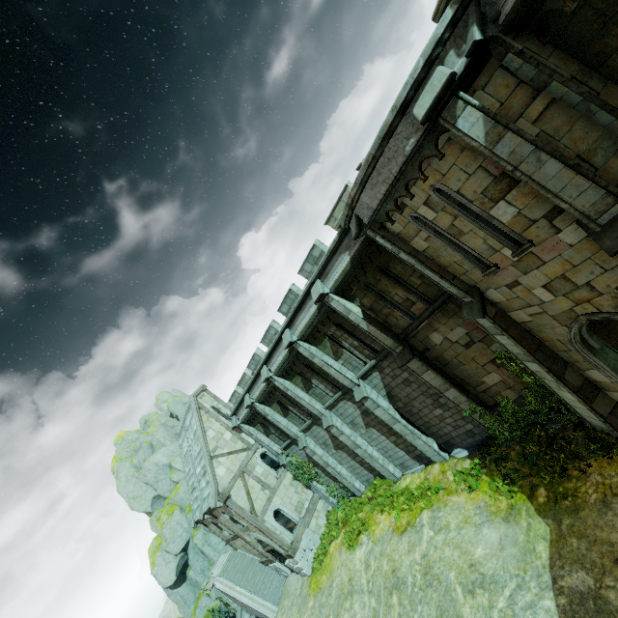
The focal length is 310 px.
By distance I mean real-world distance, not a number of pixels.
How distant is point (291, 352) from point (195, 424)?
1168cm

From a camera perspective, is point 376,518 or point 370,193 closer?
point 370,193

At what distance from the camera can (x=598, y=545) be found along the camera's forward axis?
307 inches

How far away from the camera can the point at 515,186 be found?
6.50 metres

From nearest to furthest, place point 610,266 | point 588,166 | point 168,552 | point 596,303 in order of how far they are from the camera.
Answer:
point 588,166, point 610,266, point 596,303, point 168,552

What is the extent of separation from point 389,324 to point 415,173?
717cm

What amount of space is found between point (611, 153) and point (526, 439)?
9743mm

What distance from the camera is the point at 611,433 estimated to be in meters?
8.98

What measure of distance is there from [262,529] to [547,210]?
2260cm

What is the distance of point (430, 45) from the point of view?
18.4ft

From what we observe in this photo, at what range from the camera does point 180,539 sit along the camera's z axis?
29.8m

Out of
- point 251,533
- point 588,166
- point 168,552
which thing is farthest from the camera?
point 168,552

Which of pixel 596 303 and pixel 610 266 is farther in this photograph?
pixel 596 303

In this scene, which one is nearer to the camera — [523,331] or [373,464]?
[523,331]

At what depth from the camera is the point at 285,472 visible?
22766 mm

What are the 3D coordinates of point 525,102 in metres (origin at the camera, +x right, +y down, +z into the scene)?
(4.06, -3.86, 5.79)

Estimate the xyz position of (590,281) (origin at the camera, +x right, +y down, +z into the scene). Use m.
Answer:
(6.23, -0.61, 6.84)

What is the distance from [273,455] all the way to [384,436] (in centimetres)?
1025

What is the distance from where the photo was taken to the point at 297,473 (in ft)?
73.3

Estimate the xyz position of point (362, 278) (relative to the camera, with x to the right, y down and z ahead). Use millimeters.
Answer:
(2177, -1236, 12555)

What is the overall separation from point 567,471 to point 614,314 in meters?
5.77

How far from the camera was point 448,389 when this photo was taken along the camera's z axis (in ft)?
41.5

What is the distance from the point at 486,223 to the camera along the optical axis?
7.33 meters
